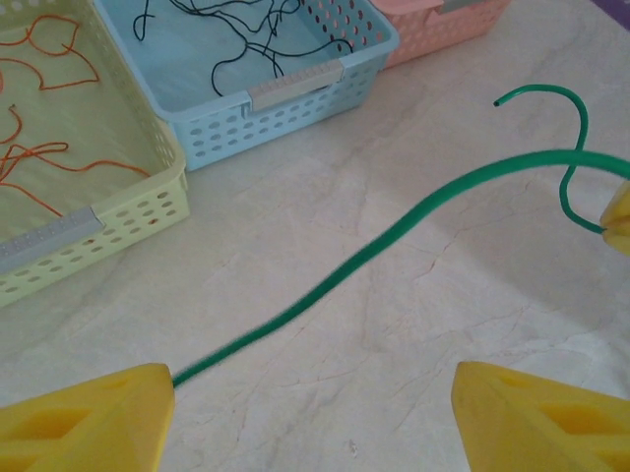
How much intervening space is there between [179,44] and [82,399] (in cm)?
40.1

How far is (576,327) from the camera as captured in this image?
0.325 meters

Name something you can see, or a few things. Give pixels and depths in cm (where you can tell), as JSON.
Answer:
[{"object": "yellow-green basket", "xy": [108, 231]}, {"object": "black cables", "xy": [256, 39]}, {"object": "green cable", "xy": [394, 236]}, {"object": "blue basket", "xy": [295, 98], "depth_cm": 31.6}]

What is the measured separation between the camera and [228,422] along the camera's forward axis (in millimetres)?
267

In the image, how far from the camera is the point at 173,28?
1.305ft

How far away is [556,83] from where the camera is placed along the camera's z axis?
0.442 m

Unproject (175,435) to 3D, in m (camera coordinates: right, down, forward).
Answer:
(-0.091, 0.134, 0.260)

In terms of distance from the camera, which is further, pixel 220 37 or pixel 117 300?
pixel 220 37

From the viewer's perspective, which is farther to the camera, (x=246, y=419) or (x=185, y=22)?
(x=185, y=22)

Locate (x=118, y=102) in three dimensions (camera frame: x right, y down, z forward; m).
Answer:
(-0.176, -0.124, 0.353)

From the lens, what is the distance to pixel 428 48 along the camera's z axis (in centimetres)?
41.6

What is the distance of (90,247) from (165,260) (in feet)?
0.181

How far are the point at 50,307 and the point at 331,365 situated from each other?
212mm

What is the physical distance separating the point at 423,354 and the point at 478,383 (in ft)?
0.772

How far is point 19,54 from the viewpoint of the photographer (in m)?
0.361

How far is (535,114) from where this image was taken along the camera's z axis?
41.8 cm

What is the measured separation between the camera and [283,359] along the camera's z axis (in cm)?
28.8

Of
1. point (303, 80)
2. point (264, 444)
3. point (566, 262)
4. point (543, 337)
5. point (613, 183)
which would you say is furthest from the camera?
point (613, 183)
